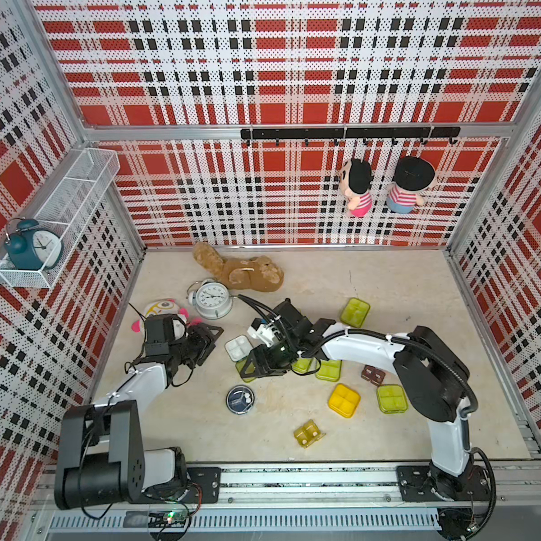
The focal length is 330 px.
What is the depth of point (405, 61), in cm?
79.7
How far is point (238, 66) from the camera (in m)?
0.806
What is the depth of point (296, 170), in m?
1.039
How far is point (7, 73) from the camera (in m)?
0.689
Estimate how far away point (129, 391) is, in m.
0.524
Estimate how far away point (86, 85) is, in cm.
83.4
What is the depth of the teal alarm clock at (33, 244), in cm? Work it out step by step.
Actual size ≈ 10.2 cm
Edge pixels: (33, 219), (33, 270)
Apparent size = 270 - 219 = 51 px
Distance = focal length * actual size / apparent size = 330 * 10.2 / 51 = 66.0 cm
